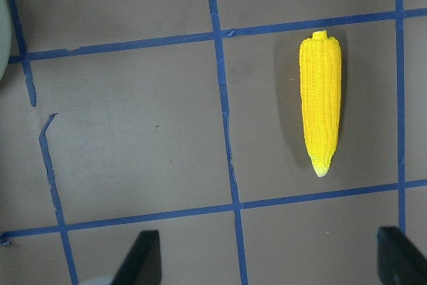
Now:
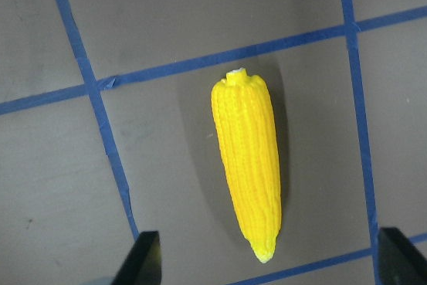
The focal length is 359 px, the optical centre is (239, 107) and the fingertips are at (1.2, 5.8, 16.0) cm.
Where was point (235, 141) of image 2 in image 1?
[315, 77]
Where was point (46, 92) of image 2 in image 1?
[186, 34]
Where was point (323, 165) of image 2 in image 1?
[369, 112]
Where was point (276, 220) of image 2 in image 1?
[334, 142]
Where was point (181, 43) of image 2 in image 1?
[281, 11]
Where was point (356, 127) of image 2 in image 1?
[396, 87]
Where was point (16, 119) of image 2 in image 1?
[164, 51]
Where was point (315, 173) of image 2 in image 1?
[362, 117]
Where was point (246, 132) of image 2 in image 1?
[324, 71]
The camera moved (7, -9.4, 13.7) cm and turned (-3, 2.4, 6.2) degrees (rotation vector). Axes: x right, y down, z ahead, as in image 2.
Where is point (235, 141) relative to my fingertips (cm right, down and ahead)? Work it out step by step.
Same point in image 1: (315, 77)
Lens distortion: small
With the camera's turn undone = (315, 77) rotated by (3, -2.4, -6.2) degrees = (295, 51)
Parallax in y = 51 - 141 = -90 px
Pixels from centre = 51 - 107 = -56 px
Depth = (focal length * move down - pixels from centre * move ahead) / parallax = (359 * (-9.4) - (-56) * 13.7) / (-90) = (-3374.6 - (-767.2)) / (-90) = -2607.4 / (-90) = 29.0 cm
Right of the camera = (x - centre x) * depth / focal length = (235 - 239) * 29.0 / 359 = -0.3 cm
Down from the camera = (y - centre y) * depth / focal length = (141 - 107) * 29.0 / 359 = 2.7 cm
From the fingertips = (right, down, depth) - fingertips = (-0.3, 2.7, 29.0) - (1.2, 5.8, 16.0) = (-1.5, -3.1, 13.0) cm
If I closed now, would that point be between the fingertips? no
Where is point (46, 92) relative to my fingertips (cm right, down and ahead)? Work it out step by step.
Same point in image 1: (186, 34)
Lens distortion: small
With the camera's turn undone = (186, 34) rotated by (3, -2.4, -6.2) degrees = (161, 21)
Parallax in x = 161 - 46 = 115 px
Pixels from centre = 161 - 239 = -78 px
Depth = (focal length * move right - pixels from centre * move ahead) / parallax = (359 * 7 - (-78) * 13.7) / 115 = (2513 - (-1068.6)) / 115 = 3581.6 / 115 = 31.1 cm
Right of the camera = (x - centre x) * depth / focal length = (46 - 239) * 31.1 / 359 = -16.7 cm
Down from the camera = (y - centre y) * depth / focal length = (92 - 107) * 31.1 / 359 = -1.3 cm
From the fingertips = (right, down, depth) - fingertips = (-16.7, -1.3, 31.1) - (1.2, 5.8, 16.0) = (-17.9, -7.1, 15.1) cm
If I closed now, would that point be between the fingertips? no
